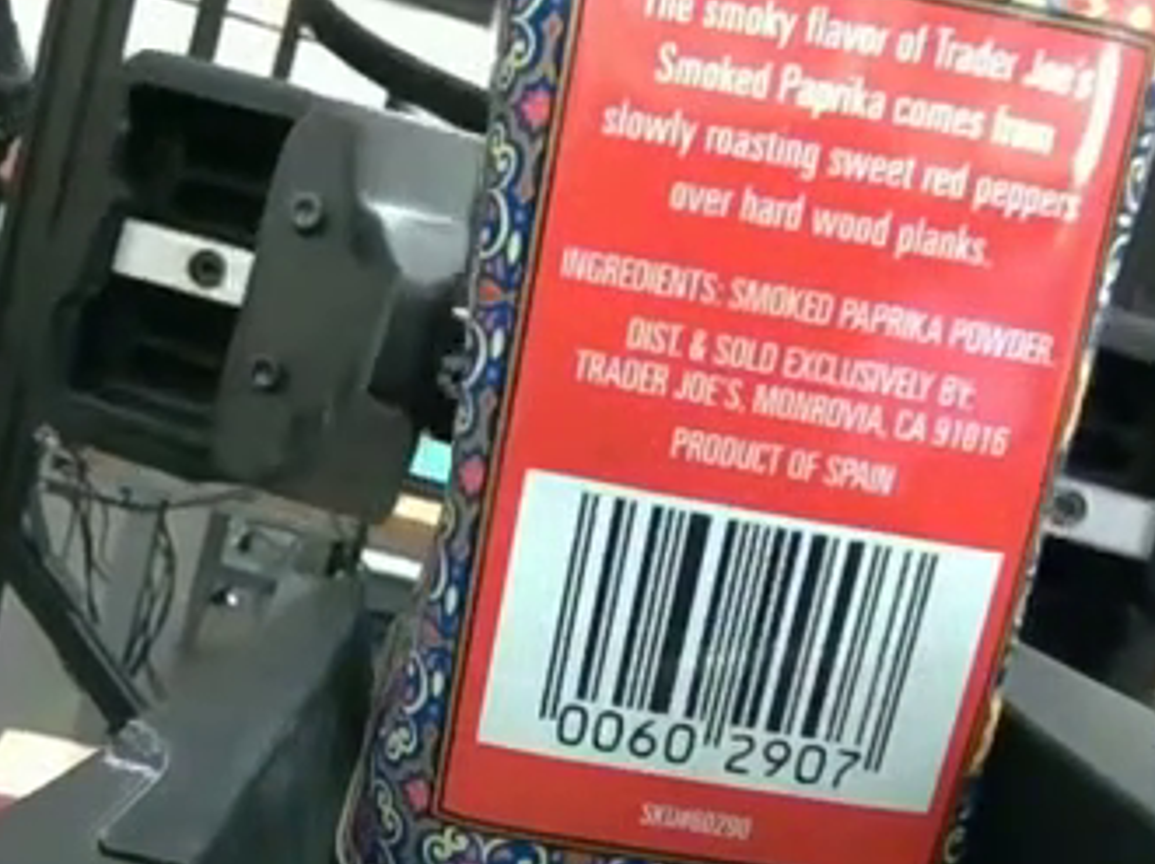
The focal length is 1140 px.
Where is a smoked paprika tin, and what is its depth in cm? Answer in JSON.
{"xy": [782, 390], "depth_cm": 6.8}
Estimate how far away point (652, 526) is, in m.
0.070
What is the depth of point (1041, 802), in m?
0.076
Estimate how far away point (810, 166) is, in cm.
6.5
